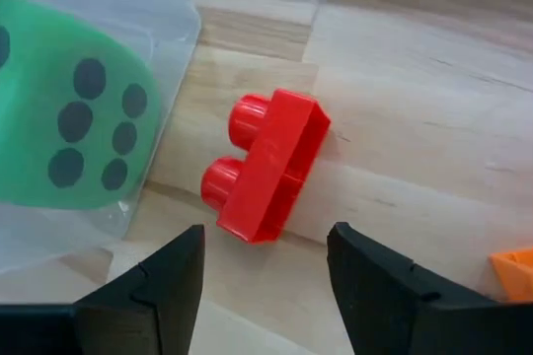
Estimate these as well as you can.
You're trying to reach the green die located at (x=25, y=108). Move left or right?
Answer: I'm going with left.
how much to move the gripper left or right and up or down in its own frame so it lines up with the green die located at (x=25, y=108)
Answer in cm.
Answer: To center the green die located at (x=25, y=108) on the tool axis, the gripper moves 8.5 cm left and 4.1 cm up.
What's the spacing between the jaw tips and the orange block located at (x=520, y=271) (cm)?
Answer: About 8.6 cm from the orange block located at (x=520, y=271).
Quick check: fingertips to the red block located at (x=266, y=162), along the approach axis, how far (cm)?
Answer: 2.9 cm forward.
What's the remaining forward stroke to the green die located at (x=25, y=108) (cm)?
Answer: 1.8 cm ahead.
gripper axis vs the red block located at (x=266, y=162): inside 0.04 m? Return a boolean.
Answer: True
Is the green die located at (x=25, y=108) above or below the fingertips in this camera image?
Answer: The green die located at (x=25, y=108) appears above the fingertips in the camera image.
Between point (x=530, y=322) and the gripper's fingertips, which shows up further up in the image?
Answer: In the image, the gripper's fingertips appear further up.
